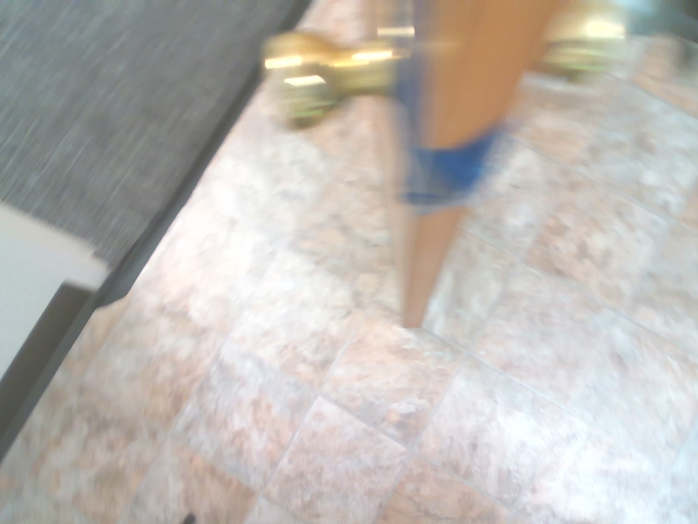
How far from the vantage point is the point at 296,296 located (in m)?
1.23

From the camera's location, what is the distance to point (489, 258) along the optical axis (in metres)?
1.24

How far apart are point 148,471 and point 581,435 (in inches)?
30.43

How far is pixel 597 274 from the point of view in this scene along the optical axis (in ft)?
4.02

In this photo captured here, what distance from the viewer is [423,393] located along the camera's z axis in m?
1.20

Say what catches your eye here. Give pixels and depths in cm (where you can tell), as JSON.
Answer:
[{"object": "floor", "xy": [436, 381], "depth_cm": 119.8}, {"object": "knob", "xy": [311, 71]}]

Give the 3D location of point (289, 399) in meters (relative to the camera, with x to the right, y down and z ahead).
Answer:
(-0.107, 0.246, 1.202)

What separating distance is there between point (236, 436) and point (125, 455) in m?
0.20

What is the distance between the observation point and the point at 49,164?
1.29m

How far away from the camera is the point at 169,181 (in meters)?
1.28

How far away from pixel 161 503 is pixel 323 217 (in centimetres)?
59.2

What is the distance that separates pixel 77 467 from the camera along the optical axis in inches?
47.46

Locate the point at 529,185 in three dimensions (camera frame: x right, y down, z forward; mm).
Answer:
(343, -149, 1257)

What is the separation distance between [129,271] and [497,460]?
75.8cm

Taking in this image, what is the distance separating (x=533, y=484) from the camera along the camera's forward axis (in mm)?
1162
